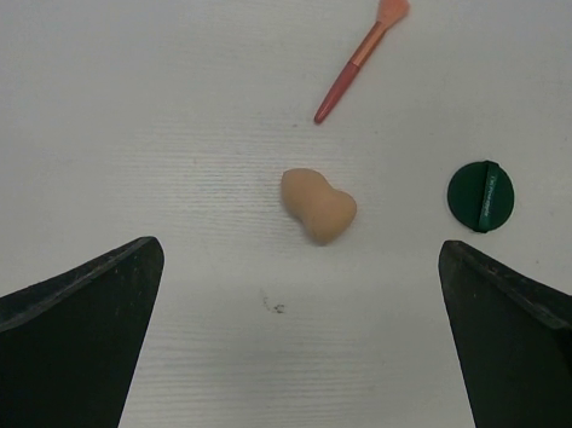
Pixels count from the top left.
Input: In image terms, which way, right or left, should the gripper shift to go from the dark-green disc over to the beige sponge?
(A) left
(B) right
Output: (A)
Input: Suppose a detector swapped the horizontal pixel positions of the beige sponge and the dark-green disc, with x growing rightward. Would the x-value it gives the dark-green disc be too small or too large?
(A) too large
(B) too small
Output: (B)
